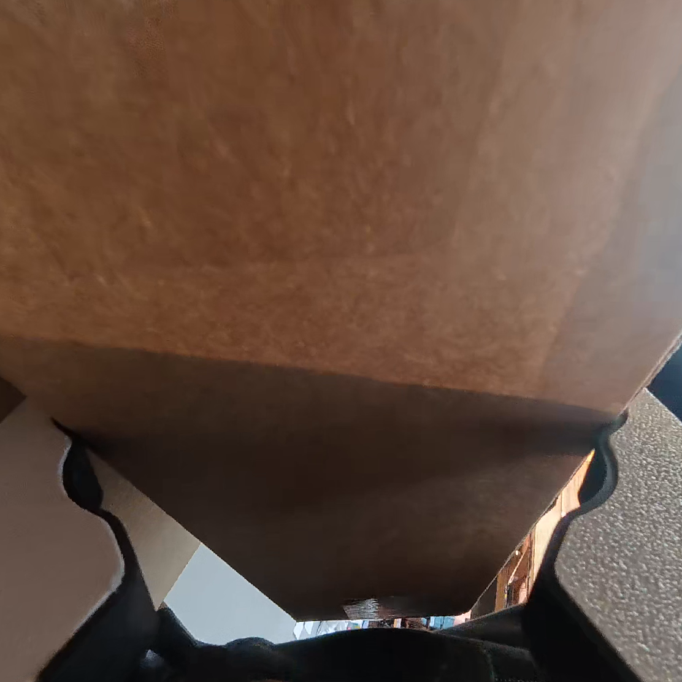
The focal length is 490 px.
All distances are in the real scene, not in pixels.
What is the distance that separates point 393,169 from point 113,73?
0.028 metres

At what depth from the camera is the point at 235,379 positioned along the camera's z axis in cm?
8.2

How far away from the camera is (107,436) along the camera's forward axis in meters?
0.097

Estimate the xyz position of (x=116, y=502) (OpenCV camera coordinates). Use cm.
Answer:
(-7.9, 5.7, 16.7)

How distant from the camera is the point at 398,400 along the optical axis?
8.6 cm

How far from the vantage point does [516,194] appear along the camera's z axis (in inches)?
2.23

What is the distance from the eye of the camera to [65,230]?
2.43 inches

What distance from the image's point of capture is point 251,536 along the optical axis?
0.136 metres

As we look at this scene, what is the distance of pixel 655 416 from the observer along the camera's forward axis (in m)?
0.100

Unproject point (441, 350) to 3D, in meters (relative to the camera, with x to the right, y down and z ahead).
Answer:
(0.015, 0.002, 0.076)

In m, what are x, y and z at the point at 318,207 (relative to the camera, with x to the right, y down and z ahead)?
(-0.003, -0.015, 0.058)

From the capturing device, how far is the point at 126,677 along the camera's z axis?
0.065 meters

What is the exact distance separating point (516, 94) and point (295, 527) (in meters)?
0.113

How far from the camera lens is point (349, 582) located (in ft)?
0.544
